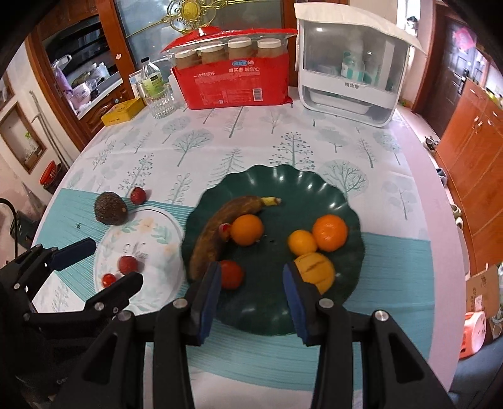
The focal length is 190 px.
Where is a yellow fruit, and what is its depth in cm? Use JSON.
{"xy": [317, 270], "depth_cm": 18.1}
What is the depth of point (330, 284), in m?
0.184
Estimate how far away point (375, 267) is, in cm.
22.5
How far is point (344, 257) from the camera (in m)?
0.220
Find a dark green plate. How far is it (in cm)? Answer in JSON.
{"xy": [255, 308], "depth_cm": 20.9}
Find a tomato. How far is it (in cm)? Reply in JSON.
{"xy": [233, 276], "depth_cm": 21.3}
